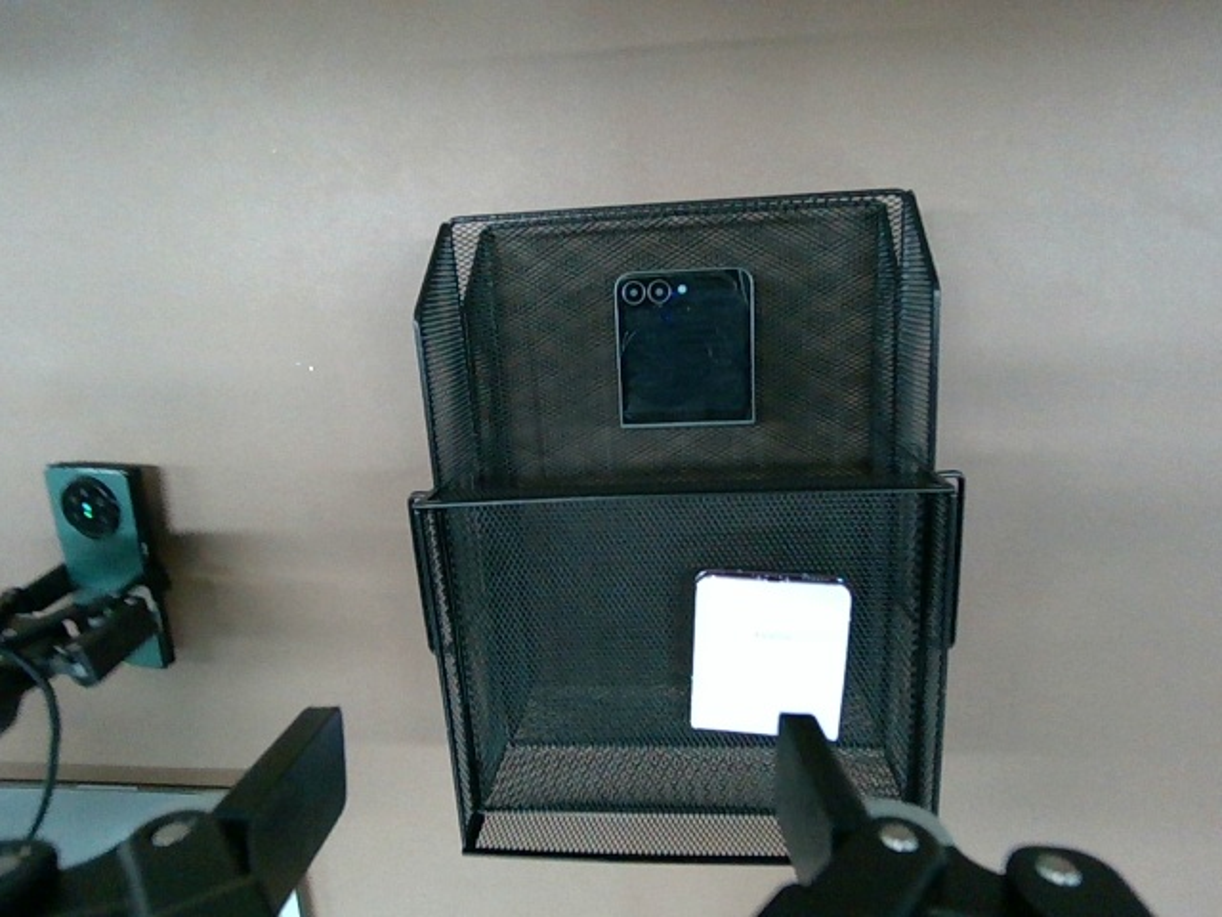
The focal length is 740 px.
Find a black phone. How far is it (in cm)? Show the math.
Location: (684, 323)
Endpoints: (683, 269), (688, 424)
Size in the image = sqrt((688 - 683)^2 + (424 - 269)^2) = 155 px
Physical size ≈ 8.1 cm
Depth = focal length * physical size / size in the image = 740 * 8.1 / 155 = 38.7 cm
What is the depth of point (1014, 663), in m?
0.498
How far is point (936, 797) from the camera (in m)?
0.373
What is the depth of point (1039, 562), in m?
0.480
